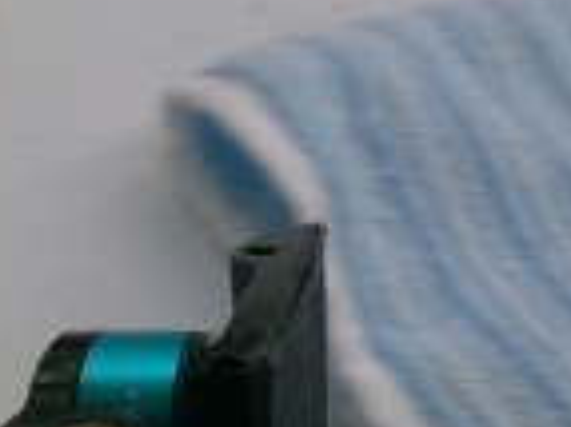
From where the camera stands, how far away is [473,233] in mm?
171

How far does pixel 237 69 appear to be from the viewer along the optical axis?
177 mm

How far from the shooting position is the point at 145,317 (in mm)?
146

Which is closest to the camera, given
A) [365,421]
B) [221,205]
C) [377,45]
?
[365,421]

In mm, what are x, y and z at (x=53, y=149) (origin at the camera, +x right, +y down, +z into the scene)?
(-41, -11, 167)

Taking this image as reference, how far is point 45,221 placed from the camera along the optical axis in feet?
0.511

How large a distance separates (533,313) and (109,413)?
0.347 ft

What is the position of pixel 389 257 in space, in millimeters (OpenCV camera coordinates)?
(20, 8, 162)

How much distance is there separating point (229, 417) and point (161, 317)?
7.6 cm

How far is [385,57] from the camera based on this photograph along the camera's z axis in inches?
7.39

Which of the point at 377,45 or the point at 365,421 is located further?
the point at 377,45

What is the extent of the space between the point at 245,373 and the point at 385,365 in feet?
0.262

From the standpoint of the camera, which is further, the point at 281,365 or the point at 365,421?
the point at 365,421

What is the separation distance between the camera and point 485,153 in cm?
18.3

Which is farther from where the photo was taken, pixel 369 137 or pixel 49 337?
pixel 369 137

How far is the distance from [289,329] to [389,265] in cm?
8.4

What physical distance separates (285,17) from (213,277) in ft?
0.258

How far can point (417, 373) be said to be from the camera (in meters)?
0.147

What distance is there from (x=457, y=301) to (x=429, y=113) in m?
0.044

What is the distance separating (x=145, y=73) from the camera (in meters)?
0.185

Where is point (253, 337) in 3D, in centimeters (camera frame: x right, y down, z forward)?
(-0.3, 1.1, 7.6)

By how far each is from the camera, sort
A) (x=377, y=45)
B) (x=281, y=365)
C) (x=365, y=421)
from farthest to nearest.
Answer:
(x=377, y=45) → (x=365, y=421) → (x=281, y=365)

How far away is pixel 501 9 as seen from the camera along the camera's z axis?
210mm
